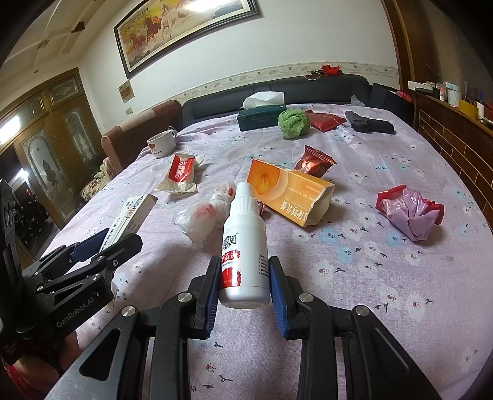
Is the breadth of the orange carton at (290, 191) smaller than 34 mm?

nope

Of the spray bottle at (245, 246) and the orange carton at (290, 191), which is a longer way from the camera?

the orange carton

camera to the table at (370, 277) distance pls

approximately 127 mm

